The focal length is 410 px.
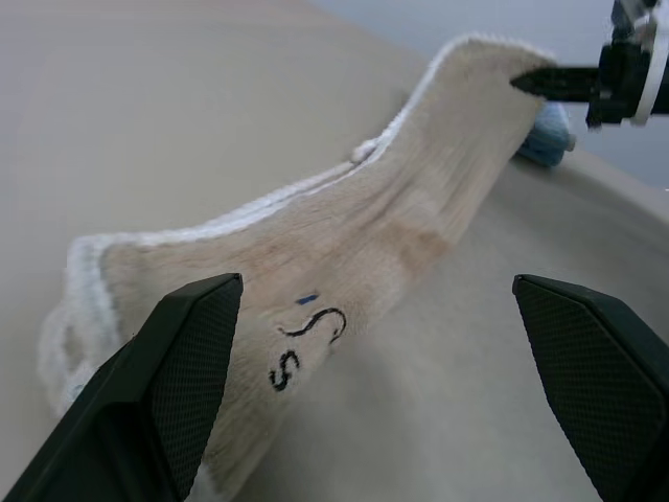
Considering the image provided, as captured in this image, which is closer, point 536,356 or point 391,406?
point 536,356

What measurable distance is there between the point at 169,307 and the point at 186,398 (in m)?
0.017

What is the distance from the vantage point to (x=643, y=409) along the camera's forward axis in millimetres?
61

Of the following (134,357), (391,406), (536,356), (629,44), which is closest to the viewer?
(134,357)

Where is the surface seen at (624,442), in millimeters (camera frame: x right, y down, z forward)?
(46, 30, 65)

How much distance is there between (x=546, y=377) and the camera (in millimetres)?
90

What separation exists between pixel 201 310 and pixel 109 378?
0.020 m

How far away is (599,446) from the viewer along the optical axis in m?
0.071

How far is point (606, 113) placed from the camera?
1.039ft

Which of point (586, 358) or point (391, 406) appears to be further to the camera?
point (391, 406)

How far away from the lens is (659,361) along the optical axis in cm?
6.2

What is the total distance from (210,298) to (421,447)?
0.415 ft

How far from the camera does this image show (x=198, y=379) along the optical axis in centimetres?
7.5

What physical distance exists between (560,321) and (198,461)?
7.6 centimetres

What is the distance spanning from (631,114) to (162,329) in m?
0.369

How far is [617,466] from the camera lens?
6.6cm

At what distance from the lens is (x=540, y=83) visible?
1.106 ft

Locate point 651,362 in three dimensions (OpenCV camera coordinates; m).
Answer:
(0.048, 0.017, 0.062)

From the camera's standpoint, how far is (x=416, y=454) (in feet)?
0.540

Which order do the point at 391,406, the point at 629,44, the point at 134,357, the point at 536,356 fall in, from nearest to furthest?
the point at 134,357
the point at 536,356
the point at 391,406
the point at 629,44

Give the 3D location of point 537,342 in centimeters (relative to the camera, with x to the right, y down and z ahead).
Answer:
(4.7, 2.1, 9.4)

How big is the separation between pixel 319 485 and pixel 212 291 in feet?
0.295

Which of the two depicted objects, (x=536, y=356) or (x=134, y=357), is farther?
(x=536, y=356)
